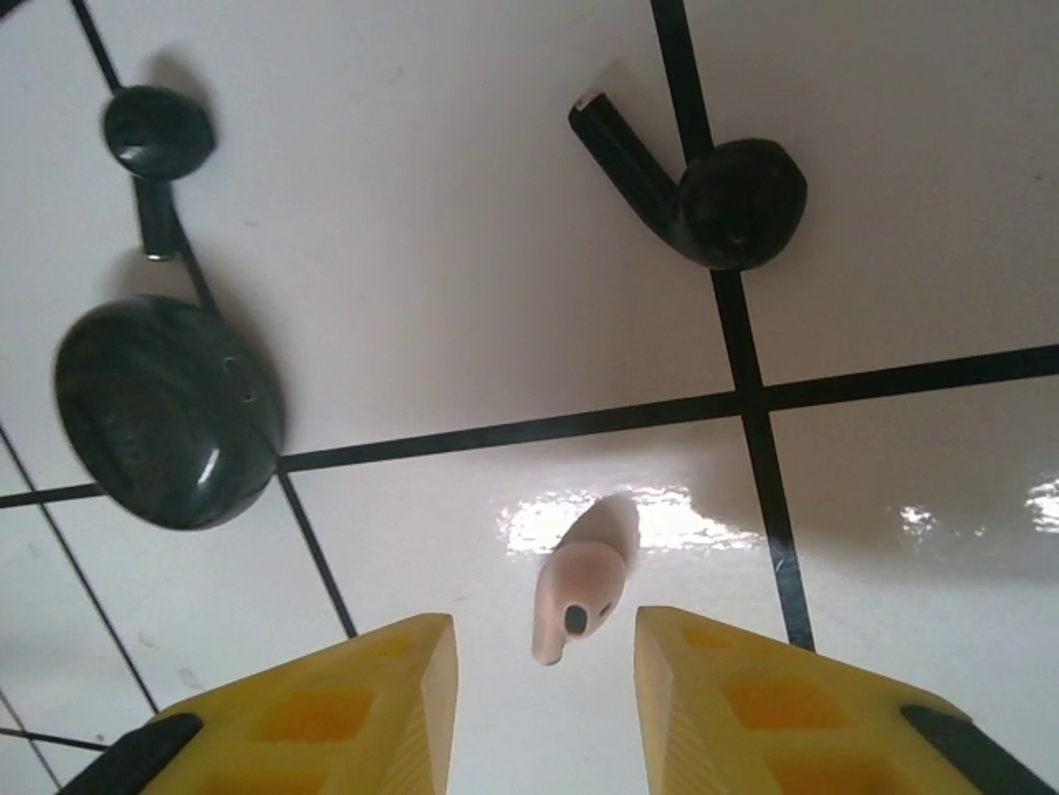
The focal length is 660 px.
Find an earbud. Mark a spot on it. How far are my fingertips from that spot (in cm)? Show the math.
Where the fingertips would meet: at (543, 645), depth ≈ 9.3 cm
Earbud: at (733, 211), depth ≈ 8.1 cm
Forward = object depth - fingertip depth = 8.1 - 9.3 = -1.2 cm
Right of the fingertips ≈ 2.3 cm
Down from the fingertips ≈ -5.8 cm
Distance = √(forward² + right² + down²) = √((-1.2)² + 2.3² + (-5.8)²) = 6.4 cm
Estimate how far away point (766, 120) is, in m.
0.082
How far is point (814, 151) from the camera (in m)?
0.081
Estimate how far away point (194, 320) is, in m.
0.123
